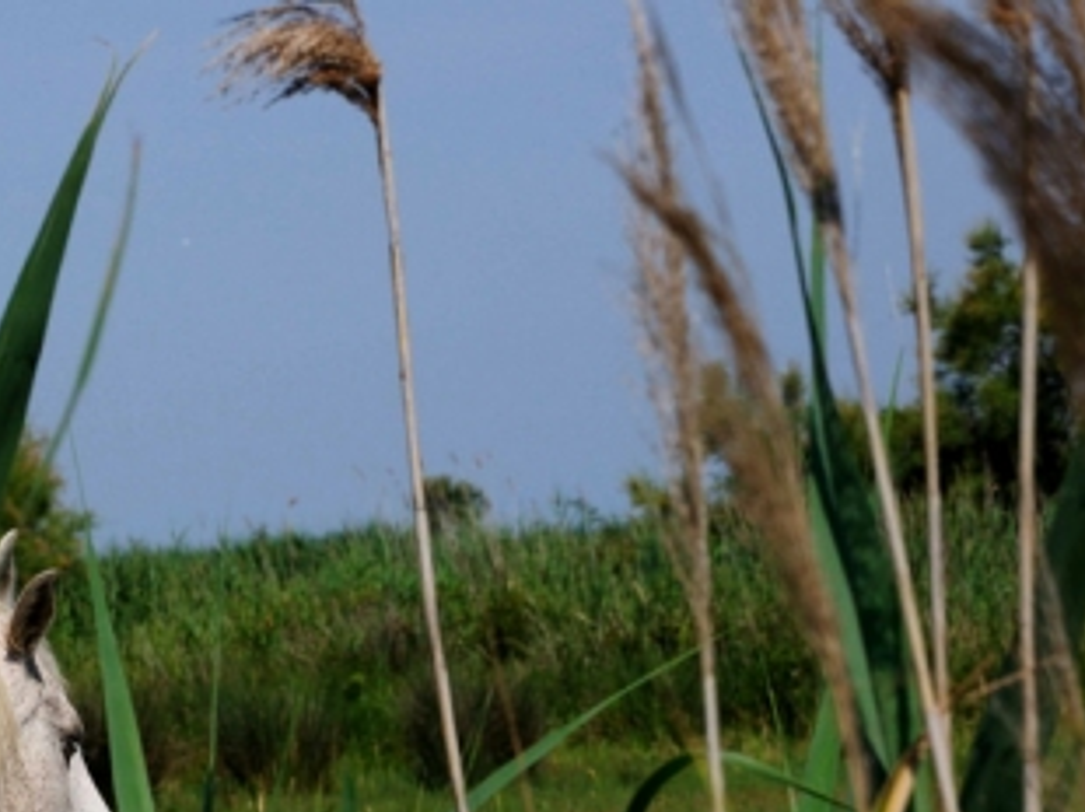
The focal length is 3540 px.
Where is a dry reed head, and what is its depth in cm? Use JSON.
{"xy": [733, 407], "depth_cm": 210.5}
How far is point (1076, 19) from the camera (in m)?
2.146
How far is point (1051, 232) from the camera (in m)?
2.132
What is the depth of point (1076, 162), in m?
2.132
